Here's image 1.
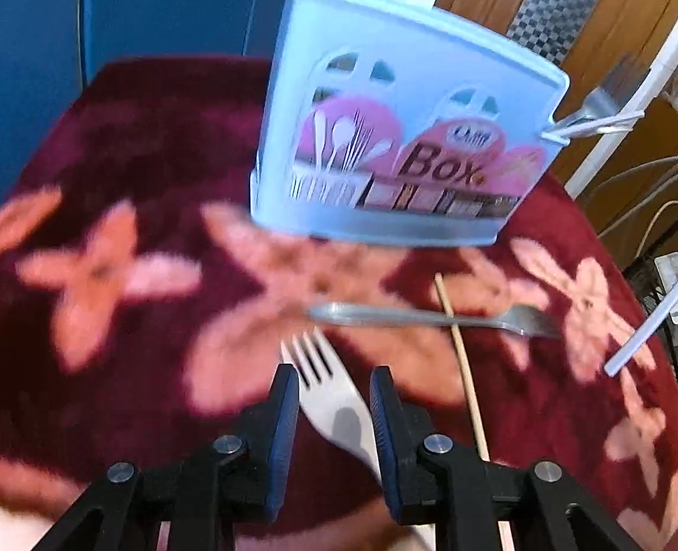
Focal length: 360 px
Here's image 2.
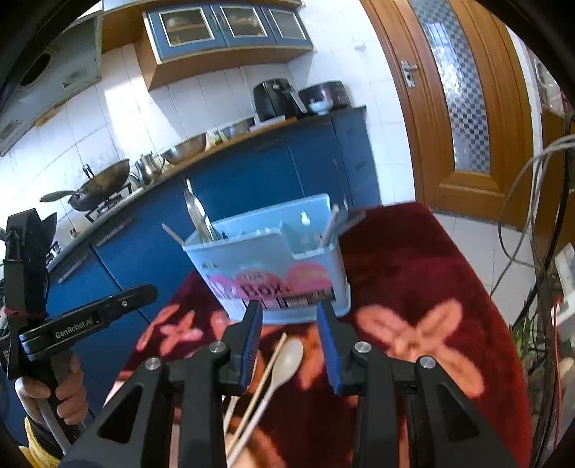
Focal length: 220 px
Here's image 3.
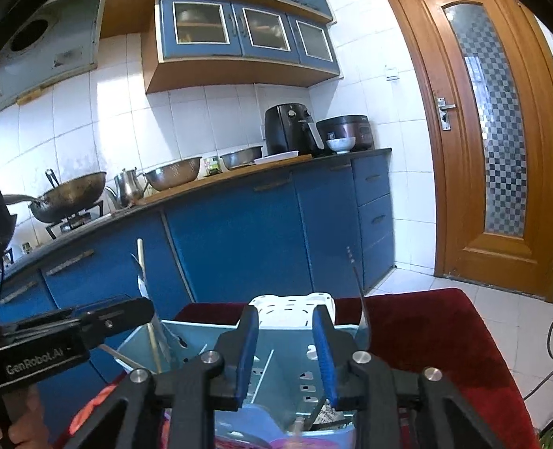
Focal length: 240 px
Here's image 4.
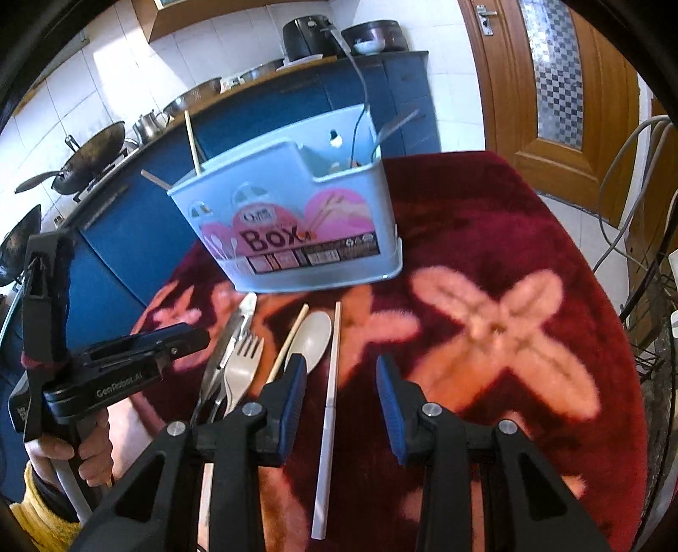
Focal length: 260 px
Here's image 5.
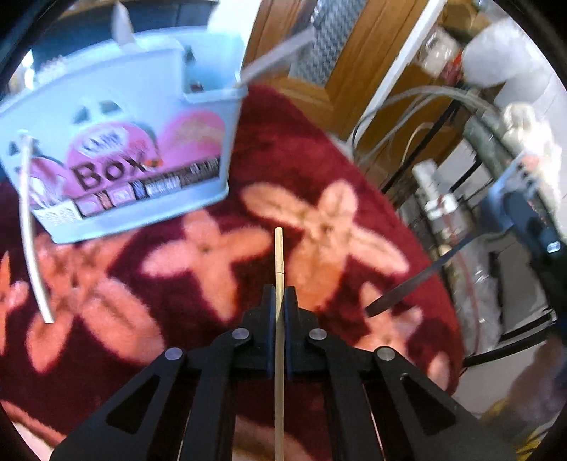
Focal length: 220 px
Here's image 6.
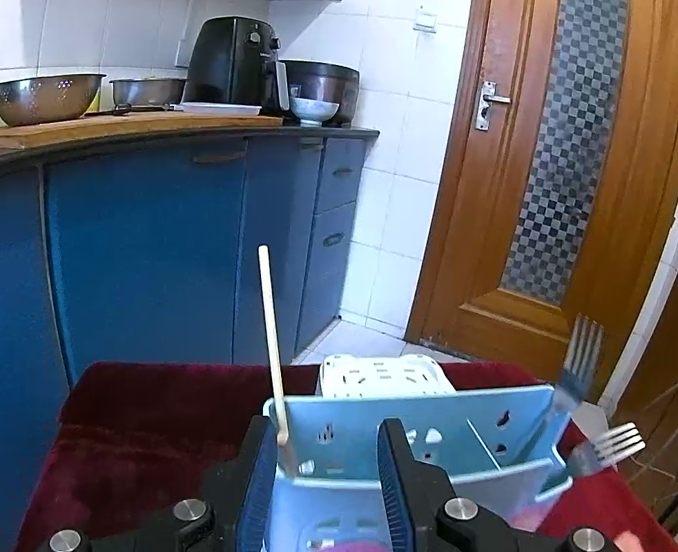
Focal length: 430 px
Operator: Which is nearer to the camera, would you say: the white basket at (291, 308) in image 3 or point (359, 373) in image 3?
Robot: point (359, 373) in image 3
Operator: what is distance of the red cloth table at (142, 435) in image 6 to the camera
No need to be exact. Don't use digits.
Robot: thirty-four centimetres
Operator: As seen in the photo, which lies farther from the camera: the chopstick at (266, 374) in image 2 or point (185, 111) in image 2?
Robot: point (185, 111) in image 2
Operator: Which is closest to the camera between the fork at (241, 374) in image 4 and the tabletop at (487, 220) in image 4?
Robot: the fork
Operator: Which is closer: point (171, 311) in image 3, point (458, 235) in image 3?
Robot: point (171, 311) in image 3
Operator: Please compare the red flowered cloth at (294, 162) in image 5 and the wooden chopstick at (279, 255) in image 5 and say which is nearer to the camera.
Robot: the wooden chopstick
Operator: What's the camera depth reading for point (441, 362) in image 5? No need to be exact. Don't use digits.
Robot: sixteen centimetres
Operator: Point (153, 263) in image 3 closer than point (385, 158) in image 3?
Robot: yes
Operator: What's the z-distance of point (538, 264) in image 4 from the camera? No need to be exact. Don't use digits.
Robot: nineteen centimetres
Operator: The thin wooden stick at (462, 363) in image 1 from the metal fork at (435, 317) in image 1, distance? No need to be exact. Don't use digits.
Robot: three centimetres
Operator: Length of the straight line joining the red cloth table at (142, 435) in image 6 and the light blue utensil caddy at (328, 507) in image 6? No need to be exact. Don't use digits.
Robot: twenty-five centimetres
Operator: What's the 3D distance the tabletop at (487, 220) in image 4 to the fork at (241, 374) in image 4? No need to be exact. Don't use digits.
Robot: twenty-eight centimetres
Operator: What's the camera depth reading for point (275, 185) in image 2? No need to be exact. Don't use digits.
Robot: ninety-one centimetres
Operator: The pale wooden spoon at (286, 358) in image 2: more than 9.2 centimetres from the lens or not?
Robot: yes
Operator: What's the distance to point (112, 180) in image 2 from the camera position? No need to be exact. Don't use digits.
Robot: fifty-nine centimetres
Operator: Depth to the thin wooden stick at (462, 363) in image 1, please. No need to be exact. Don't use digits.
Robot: eighteen centimetres
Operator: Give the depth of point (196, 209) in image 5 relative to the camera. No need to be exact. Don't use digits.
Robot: eighteen centimetres
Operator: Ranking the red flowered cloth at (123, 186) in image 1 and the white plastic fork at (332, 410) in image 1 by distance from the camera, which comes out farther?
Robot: the red flowered cloth
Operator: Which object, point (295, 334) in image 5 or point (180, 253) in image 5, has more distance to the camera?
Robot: point (180, 253) in image 5
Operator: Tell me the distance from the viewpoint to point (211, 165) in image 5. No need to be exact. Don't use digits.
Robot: sixteen centimetres
